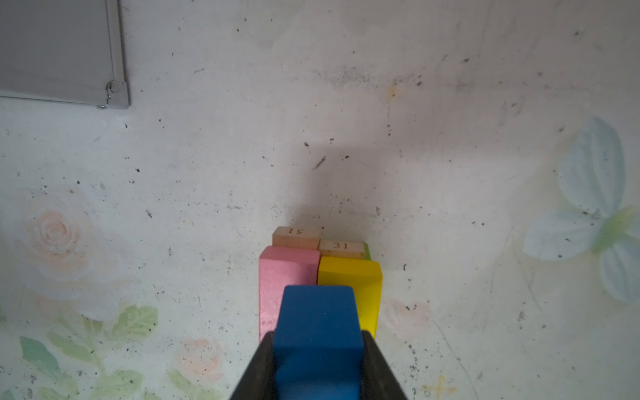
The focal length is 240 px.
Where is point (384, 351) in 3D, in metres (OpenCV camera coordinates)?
(0.050, 0.110, 0.187)

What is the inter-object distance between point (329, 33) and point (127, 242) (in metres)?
0.204

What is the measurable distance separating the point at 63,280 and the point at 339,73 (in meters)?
0.272

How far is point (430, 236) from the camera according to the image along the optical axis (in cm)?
16.5

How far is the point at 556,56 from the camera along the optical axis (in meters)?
0.138

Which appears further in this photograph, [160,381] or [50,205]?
[160,381]

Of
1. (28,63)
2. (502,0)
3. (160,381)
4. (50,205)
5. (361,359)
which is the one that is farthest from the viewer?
(160,381)

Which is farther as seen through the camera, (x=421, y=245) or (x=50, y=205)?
(x=50, y=205)

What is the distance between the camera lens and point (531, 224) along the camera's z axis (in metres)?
0.157

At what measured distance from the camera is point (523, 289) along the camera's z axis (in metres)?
0.166

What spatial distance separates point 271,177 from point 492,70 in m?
0.145

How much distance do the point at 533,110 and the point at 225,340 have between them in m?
0.263

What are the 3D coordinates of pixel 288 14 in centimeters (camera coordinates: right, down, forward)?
(-1.9, -10.2, 14.6)

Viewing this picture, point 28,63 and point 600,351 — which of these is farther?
point 600,351

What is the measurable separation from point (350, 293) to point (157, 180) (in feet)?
0.521

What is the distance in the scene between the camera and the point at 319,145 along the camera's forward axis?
0.159 metres

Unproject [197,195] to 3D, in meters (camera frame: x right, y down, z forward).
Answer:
(-0.089, -0.003, 0.175)

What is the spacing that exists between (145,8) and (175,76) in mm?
39

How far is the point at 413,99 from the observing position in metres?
0.149

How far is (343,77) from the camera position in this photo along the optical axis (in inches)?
5.90

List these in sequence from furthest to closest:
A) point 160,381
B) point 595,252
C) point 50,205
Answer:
1. point 160,381
2. point 50,205
3. point 595,252

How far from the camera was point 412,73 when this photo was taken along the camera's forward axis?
0.479ft

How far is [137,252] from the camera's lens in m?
0.189
